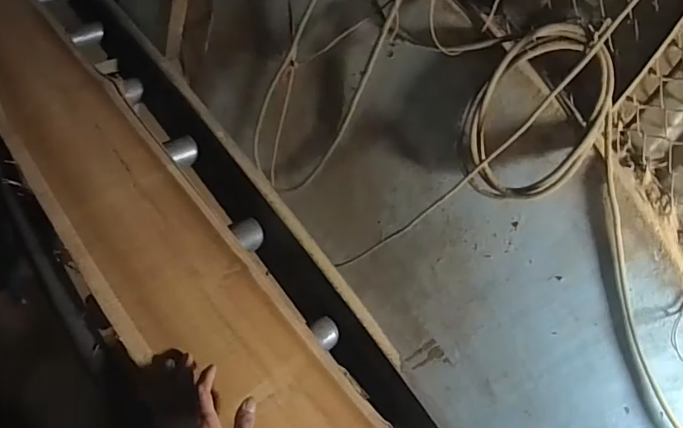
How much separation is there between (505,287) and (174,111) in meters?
0.843

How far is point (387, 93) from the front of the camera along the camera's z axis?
4.168ft

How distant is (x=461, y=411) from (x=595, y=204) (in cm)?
76.5

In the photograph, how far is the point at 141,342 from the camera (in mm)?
603

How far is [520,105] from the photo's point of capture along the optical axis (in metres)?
0.998

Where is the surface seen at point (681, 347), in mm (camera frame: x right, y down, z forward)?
(697, 241, 821)

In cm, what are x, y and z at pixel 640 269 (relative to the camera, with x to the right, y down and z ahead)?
(60.8, 9.7, 88.6)

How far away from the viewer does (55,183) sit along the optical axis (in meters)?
0.686

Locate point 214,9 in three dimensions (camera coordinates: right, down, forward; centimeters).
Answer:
(-42.0, -73.3, 166.0)

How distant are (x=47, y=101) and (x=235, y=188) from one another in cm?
36.4

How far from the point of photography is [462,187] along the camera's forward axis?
1.190m

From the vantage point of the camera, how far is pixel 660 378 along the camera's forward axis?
886 millimetres

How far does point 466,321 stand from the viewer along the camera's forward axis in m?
1.319

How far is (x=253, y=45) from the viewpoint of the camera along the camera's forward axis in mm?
1572

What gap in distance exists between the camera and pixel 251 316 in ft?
2.251
